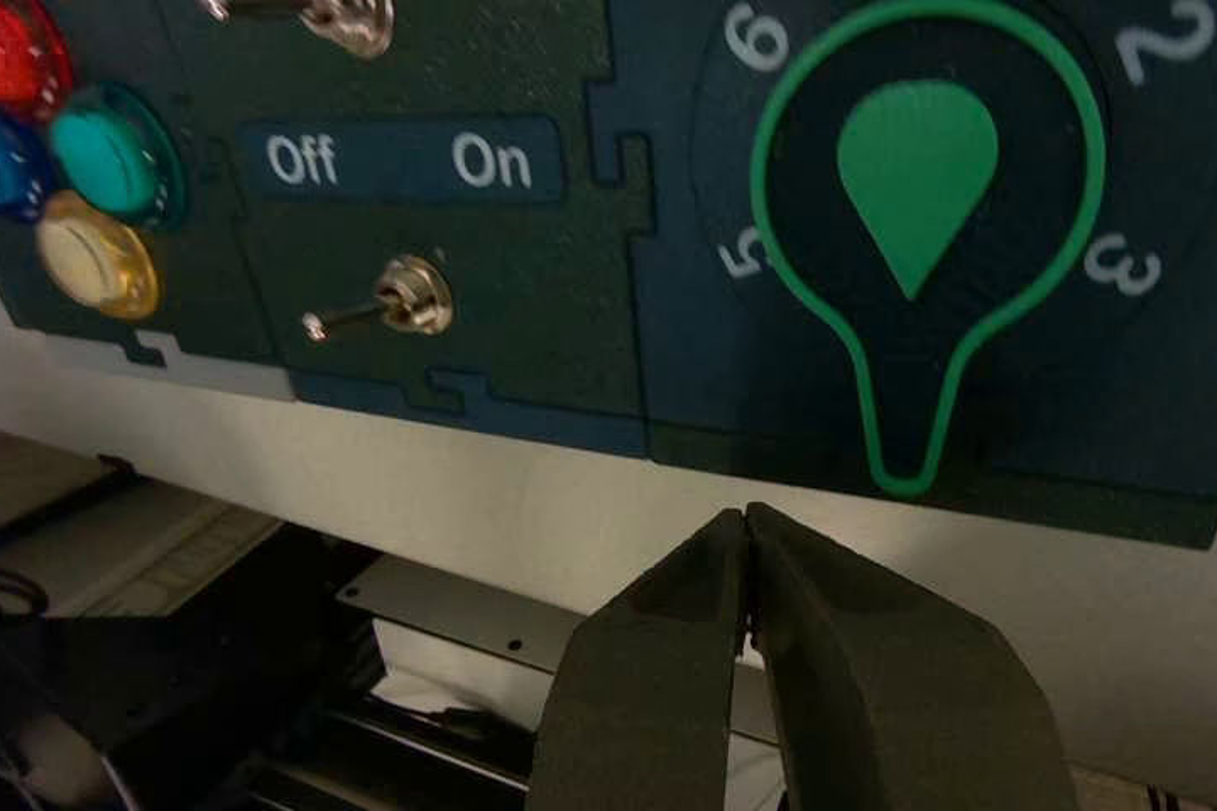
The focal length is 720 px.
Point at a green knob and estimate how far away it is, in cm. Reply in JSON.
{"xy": [920, 178], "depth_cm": 8.5}
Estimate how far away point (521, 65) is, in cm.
11.9
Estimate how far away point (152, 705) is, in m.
0.35
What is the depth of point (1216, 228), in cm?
9.4
